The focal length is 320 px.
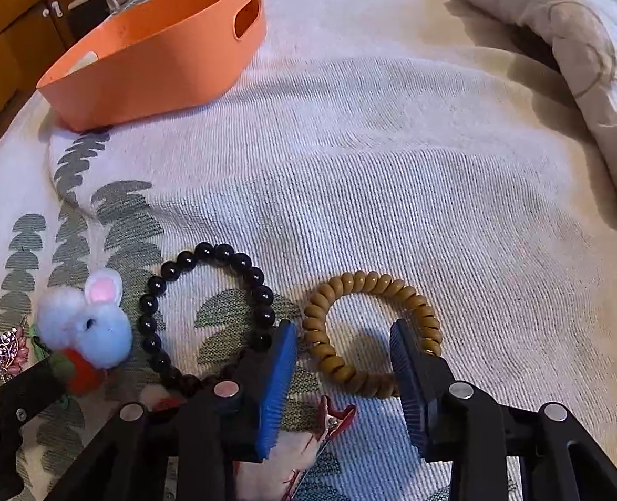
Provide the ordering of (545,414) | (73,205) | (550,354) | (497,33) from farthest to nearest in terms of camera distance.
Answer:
(497,33) → (73,205) → (550,354) → (545,414)

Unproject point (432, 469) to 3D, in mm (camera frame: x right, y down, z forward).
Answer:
(42, 80, 92)

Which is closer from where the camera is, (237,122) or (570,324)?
(570,324)

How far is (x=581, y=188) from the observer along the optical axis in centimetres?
14.2

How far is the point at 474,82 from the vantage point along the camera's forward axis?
0.619 ft

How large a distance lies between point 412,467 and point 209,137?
0.648 ft

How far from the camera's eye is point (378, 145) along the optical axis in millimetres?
160

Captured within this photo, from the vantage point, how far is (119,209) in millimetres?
154

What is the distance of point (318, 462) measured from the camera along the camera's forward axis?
0.10 metres

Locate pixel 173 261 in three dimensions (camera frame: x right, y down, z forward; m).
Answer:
(-0.065, 0.005, 0.146)

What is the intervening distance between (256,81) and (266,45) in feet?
0.21

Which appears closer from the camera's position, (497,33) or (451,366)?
(451,366)

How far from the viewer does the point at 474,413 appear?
0.206 feet

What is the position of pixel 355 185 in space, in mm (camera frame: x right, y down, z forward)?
(22, -30, 149)

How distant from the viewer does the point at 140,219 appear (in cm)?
15.6

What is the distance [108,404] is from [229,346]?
0.241 ft

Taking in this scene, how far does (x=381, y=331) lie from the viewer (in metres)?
0.12

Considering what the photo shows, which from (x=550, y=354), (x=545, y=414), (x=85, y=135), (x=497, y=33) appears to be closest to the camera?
(x=545, y=414)

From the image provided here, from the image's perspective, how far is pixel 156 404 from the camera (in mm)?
110

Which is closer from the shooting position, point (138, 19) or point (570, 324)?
point (570, 324)

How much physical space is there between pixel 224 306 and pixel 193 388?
0.125 feet

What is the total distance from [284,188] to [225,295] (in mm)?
54

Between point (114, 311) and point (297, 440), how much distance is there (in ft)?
0.32
